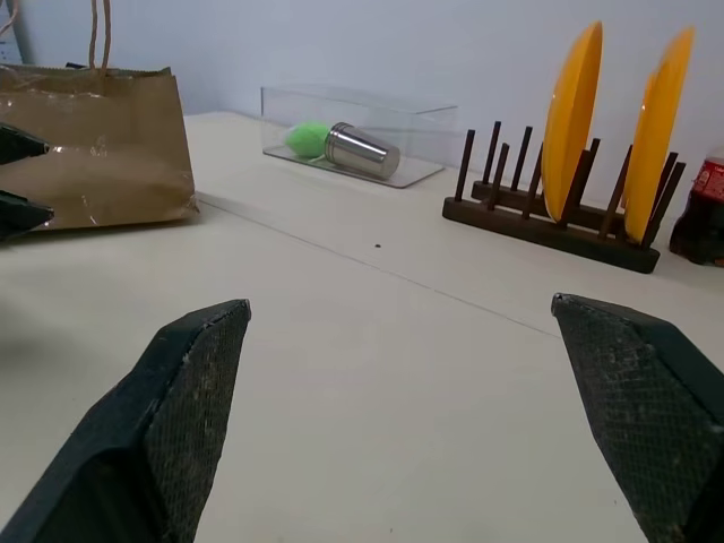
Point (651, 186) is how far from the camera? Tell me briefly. Point (651, 186) sits 0.336 meters from the camera.
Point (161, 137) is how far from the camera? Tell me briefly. Point (161, 137) sits 0.370 meters from the camera.
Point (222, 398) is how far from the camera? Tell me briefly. Point (222, 398) sits 0.085 meters from the camera.
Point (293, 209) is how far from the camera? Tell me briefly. Point (293, 209) sits 0.438 meters from the camera.
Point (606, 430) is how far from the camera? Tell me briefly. Point (606, 430) sits 0.081 meters from the camera.
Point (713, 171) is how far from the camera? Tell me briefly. Point (713, 171) sits 0.381 meters from the camera.
